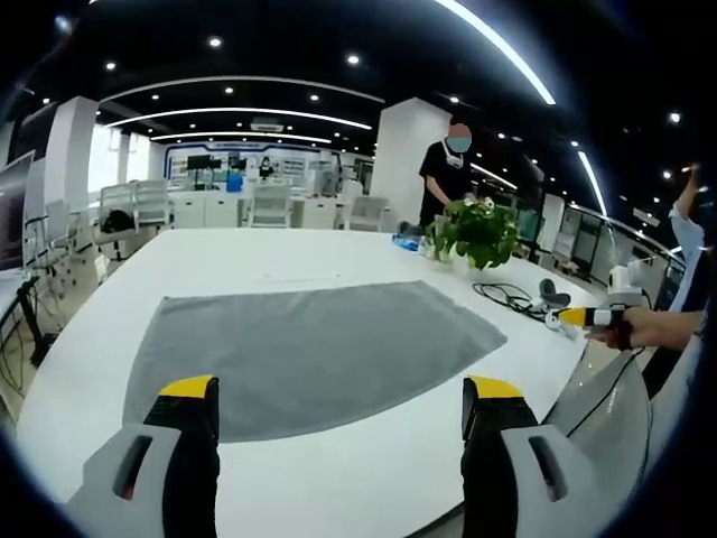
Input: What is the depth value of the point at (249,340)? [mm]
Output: 354 mm
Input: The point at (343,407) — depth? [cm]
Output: 26.7 cm
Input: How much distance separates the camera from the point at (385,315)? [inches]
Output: 19.8 in
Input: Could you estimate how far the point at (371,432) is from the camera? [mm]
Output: 236 mm
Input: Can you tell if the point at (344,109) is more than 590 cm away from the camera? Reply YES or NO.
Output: NO
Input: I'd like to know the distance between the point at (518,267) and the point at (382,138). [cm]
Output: 360.7 cm
